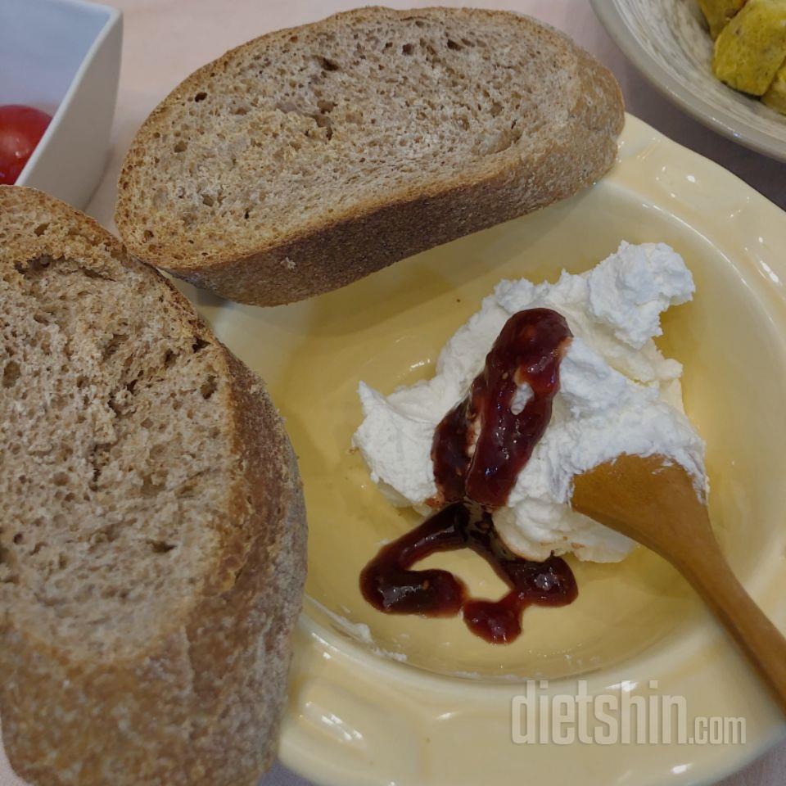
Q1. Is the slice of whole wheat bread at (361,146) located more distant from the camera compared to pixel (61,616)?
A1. Yes

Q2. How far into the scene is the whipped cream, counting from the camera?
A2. Approx. 9.4 in

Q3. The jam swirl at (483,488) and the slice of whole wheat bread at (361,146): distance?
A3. Approx. 3.3 in

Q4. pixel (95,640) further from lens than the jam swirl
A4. No

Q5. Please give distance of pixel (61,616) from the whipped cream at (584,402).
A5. Approx. 4.5 in

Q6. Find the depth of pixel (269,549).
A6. Approx. 8.6 in

